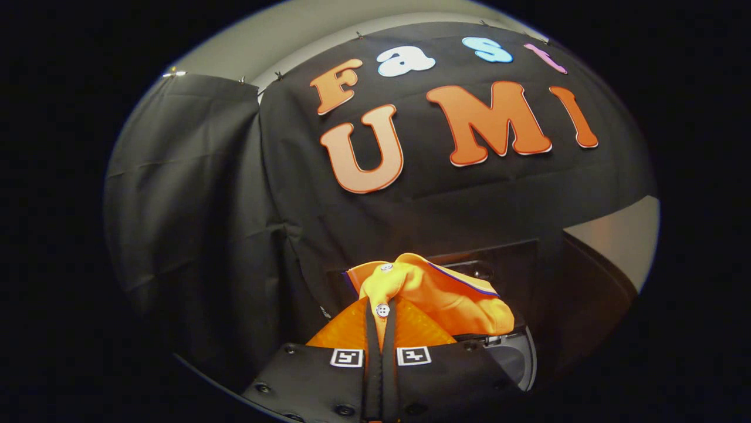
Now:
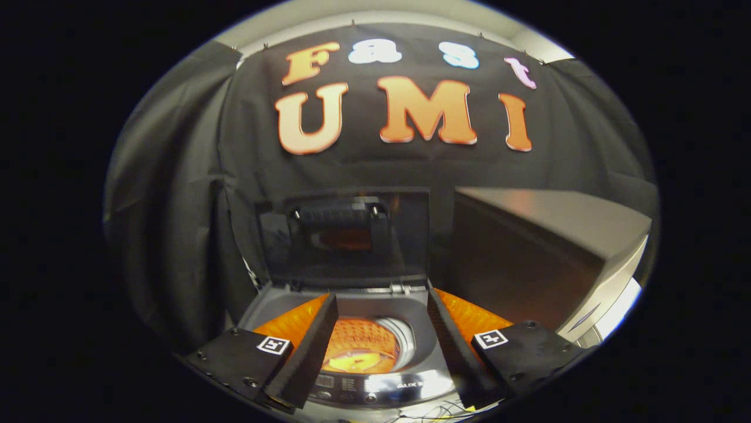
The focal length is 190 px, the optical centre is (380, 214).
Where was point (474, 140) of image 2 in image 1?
[550, 146]
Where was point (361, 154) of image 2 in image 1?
[432, 184]
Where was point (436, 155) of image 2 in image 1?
[516, 173]
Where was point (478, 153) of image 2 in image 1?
[555, 161]
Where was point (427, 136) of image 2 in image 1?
[502, 152]
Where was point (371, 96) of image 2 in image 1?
[426, 114]
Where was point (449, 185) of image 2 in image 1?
[537, 206]
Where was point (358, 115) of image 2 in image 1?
[418, 139]
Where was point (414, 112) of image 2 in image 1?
[480, 125]
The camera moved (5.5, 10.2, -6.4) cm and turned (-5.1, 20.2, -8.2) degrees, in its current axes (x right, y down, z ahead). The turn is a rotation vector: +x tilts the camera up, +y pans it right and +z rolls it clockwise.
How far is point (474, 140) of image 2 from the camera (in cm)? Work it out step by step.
Match in image 1: (550, 146)
Lens distortion: too large to triangulate
Estimated depth ≈ 61.0 cm
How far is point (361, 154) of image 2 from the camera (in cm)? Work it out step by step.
Match in image 1: (432, 184)
Lens distortion: too large to triangulate
Estimated depth ≈ 62.4 cm
